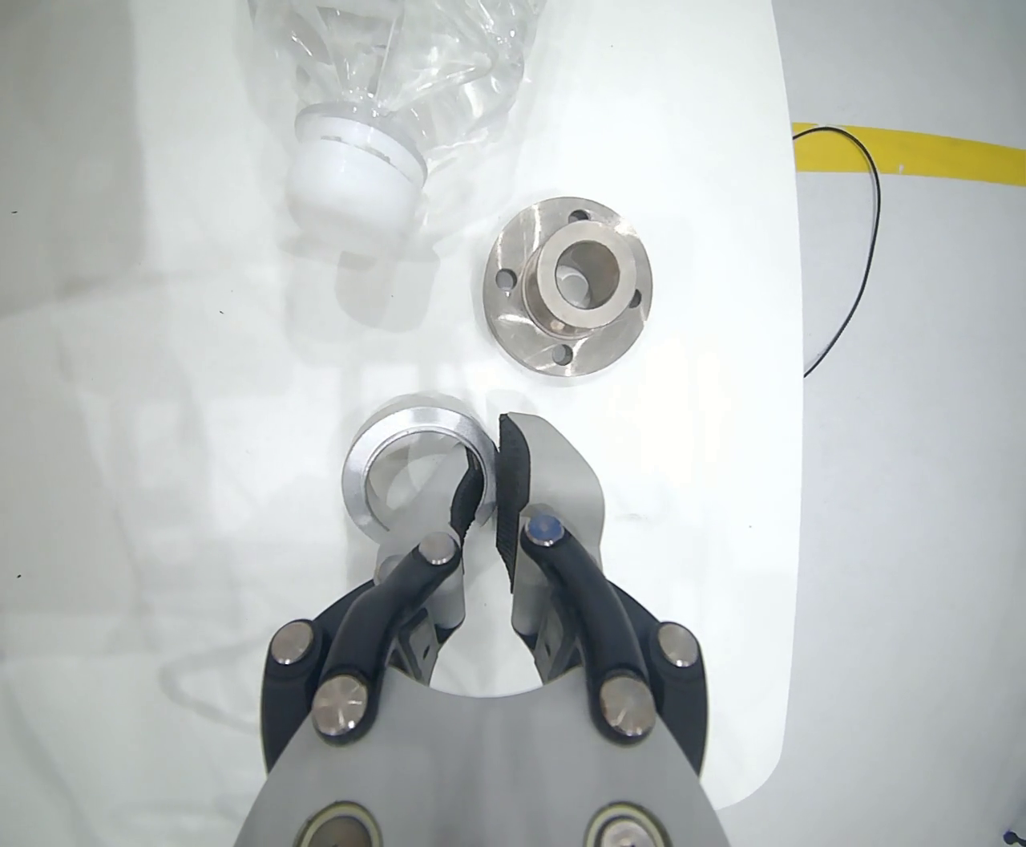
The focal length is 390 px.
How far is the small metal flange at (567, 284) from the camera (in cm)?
13.4
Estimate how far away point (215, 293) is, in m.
0.13
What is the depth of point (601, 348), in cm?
13.6
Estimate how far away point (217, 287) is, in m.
0.13
